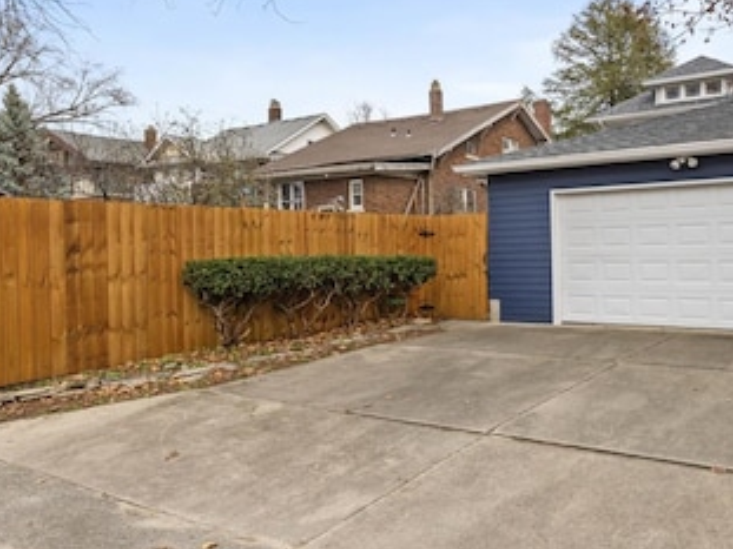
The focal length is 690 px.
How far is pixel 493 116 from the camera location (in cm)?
2346

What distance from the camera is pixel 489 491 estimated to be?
383cm

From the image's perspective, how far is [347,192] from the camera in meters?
22.5

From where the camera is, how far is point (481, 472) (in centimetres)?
411

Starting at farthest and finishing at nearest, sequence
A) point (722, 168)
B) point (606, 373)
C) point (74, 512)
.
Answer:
point (722, 168) > point (606, 373) > point (74, 512)

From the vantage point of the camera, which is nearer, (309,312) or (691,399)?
(691,399)

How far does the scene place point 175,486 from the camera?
4452mm

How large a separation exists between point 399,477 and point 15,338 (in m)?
4.40

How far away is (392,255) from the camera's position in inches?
421

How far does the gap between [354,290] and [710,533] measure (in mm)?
7211

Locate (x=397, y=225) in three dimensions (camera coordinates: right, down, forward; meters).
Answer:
(0.56, -0.81, 11.24)

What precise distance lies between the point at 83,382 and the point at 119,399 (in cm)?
61

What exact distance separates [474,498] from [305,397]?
9.11ft

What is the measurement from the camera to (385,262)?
1026 centimetres

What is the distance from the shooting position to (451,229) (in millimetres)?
11583

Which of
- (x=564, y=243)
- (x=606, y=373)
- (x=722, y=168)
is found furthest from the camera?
(x=564, y=243)

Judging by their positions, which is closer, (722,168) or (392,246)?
(722,168)

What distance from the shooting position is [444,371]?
6.99m

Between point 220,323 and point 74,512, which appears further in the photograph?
point 220,323

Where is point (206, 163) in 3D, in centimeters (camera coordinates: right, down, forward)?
(-383, -279, 1824)

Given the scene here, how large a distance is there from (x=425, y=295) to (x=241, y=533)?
8.32 meters

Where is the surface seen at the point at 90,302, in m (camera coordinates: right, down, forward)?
(-2.70, 0.28, 7.63)

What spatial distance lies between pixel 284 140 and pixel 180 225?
75.4 feet
